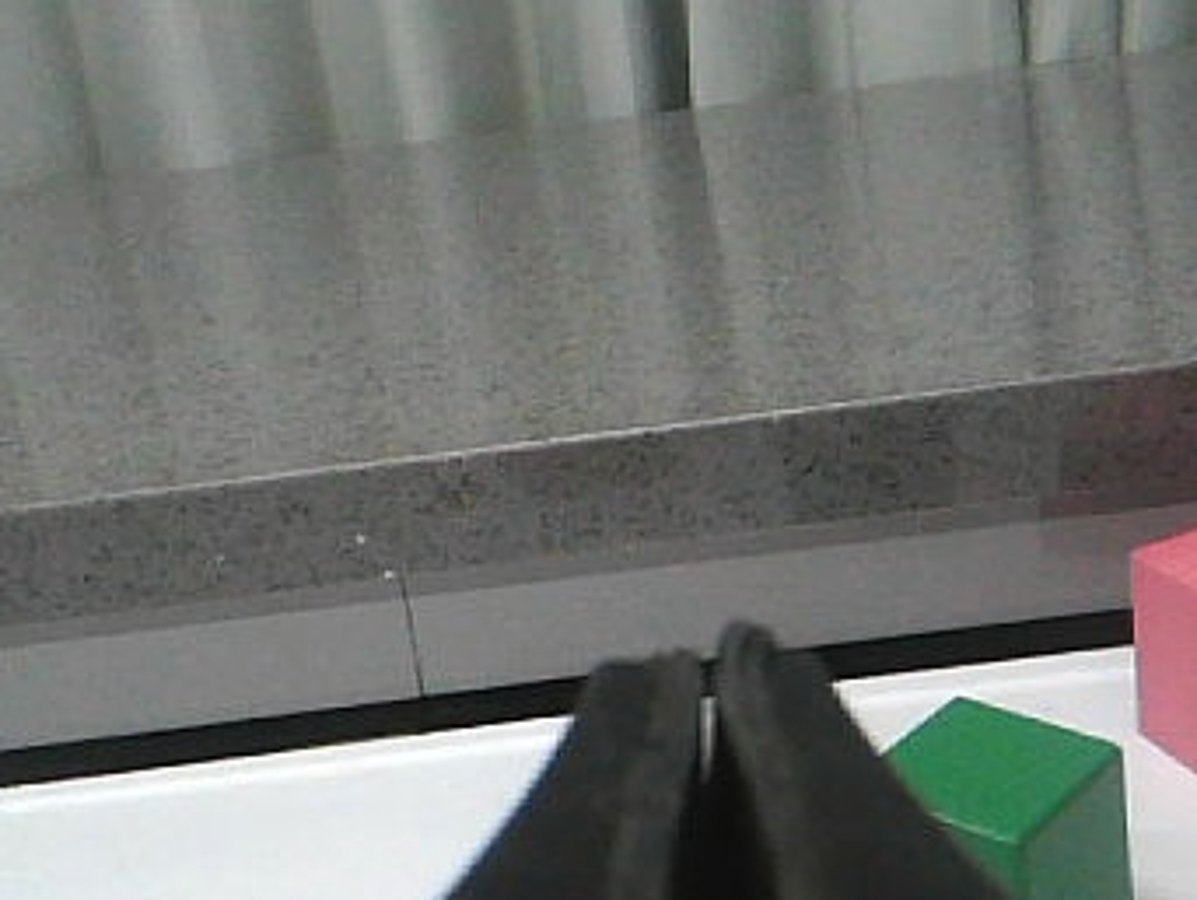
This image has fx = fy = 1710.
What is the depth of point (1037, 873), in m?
0.40
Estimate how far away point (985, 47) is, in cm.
114.6
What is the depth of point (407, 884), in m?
0.49
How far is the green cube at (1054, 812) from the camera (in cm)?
41.1
